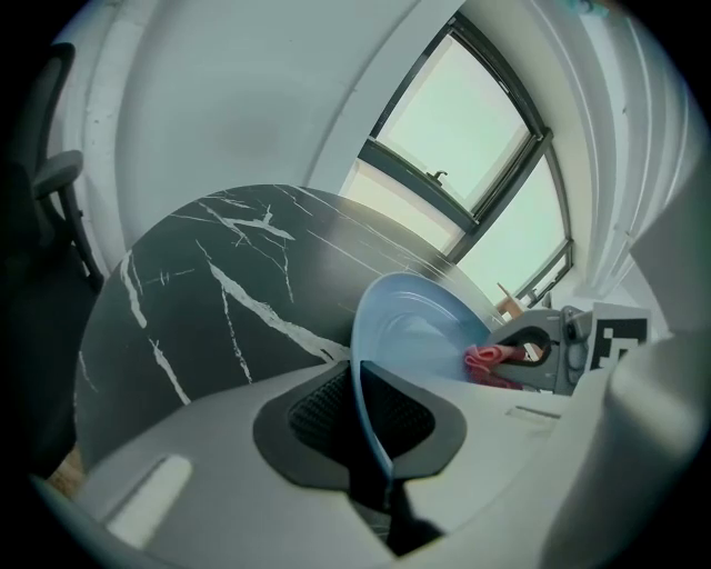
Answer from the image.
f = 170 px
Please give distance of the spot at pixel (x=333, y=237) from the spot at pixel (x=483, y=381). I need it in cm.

27.8 centimetres

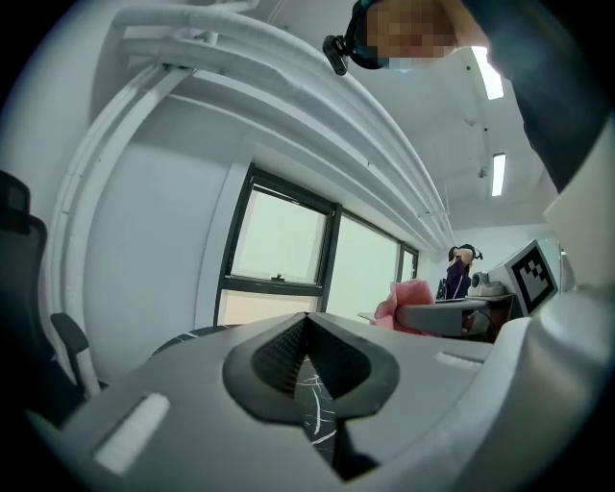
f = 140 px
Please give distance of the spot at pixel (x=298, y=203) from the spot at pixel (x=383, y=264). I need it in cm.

170.6 centimetres

